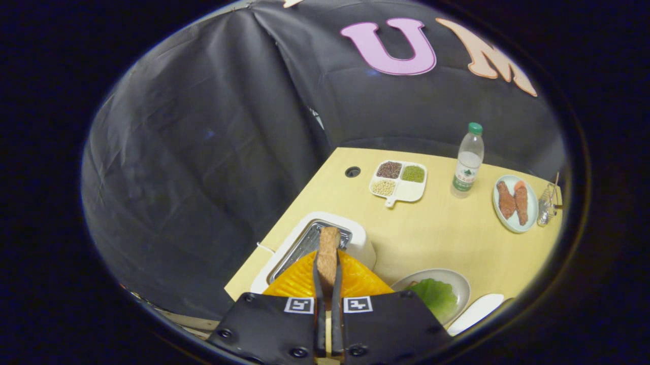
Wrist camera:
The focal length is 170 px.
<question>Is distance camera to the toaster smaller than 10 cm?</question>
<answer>nope</answer>
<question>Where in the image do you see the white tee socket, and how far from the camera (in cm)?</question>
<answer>not found</answer>
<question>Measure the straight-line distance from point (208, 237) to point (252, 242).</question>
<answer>about 22.0 cm</answer>
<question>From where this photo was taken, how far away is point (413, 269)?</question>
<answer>about 28.4 cm</answer>
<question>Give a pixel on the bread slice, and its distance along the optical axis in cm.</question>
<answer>(328, 251), 12.0 cm</answer>
